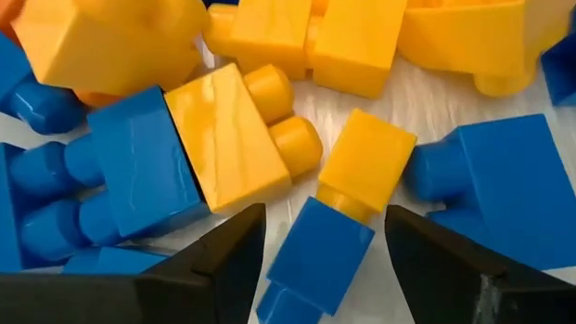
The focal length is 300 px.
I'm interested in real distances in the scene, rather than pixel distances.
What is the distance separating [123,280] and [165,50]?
0.139 m

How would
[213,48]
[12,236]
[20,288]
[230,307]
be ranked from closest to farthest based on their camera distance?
[20,288] → [230,307] → [12,236] → [213,48]

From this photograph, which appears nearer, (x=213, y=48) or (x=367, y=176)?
(x=367, y=176)

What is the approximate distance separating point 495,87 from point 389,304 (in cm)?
12.3

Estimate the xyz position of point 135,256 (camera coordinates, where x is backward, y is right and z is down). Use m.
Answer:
(-0.125, -0.064, 0.040)

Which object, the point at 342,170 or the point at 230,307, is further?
the point at 342,170

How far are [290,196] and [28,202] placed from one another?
0.126m

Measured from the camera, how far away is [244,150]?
0.442ft

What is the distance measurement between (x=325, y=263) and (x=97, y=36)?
13.6cm

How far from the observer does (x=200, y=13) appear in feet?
0.511

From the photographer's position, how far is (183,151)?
0.138 metres

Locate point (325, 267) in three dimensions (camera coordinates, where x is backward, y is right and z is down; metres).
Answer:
(-0.130, 0.016, 0.046)

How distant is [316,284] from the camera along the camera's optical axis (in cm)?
12.9

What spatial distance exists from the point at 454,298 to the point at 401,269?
2.6 cm

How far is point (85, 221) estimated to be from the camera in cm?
13.3

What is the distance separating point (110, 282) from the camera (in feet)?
0.118

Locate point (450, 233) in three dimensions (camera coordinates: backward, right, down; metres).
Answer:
(-0.077, 0.042, 0.019)

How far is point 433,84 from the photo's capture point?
0.559 ft

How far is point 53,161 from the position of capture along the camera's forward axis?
0.470 ft

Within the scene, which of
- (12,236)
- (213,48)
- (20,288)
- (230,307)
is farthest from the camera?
(213,48)

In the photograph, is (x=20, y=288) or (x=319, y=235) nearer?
(x=20, y=288)

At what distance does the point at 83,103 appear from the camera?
6.54 inches
